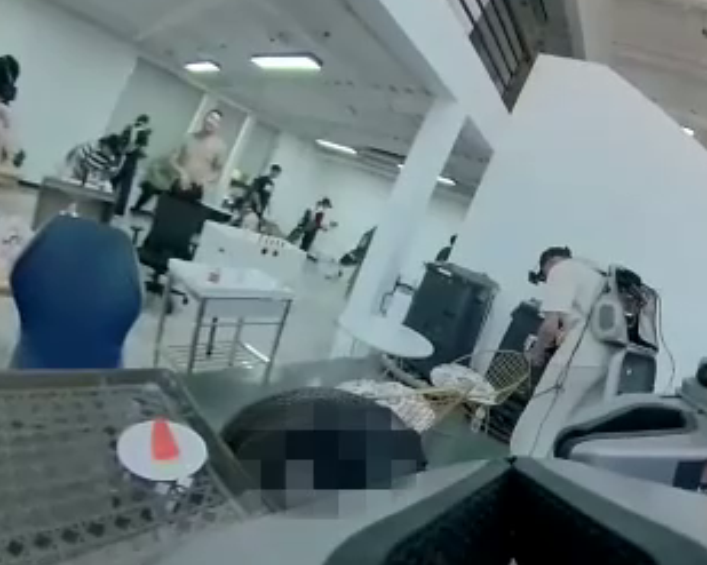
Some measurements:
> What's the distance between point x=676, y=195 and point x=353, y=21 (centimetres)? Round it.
326 centimetres
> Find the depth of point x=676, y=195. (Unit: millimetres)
2119 millimetres
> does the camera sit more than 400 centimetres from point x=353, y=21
No
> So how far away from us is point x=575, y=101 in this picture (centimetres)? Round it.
280 centimetres
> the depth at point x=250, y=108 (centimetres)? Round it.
661 centimetres
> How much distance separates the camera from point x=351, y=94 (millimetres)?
4442 millimetres
